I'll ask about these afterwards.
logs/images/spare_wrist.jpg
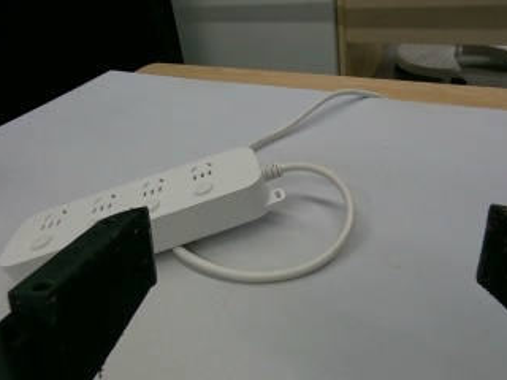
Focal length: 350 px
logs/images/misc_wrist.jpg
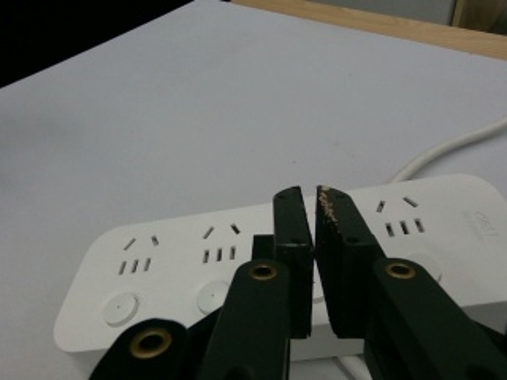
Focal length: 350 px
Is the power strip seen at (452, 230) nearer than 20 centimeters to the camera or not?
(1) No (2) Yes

2

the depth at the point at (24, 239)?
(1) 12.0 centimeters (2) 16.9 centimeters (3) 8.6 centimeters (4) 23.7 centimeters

4

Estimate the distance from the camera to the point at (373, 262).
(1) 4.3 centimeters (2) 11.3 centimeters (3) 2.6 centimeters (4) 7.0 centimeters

4

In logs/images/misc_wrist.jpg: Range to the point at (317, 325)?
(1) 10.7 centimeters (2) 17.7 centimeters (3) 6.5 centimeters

1

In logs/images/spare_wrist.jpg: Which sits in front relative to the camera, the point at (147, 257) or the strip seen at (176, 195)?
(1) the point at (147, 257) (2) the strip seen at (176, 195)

1

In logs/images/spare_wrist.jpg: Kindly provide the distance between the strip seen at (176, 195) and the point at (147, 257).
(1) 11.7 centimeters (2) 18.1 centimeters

2

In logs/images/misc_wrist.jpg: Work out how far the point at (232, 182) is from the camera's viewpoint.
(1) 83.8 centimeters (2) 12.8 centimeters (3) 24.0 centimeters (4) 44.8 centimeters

3

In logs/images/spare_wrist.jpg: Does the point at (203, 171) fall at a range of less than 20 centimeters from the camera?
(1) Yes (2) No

2

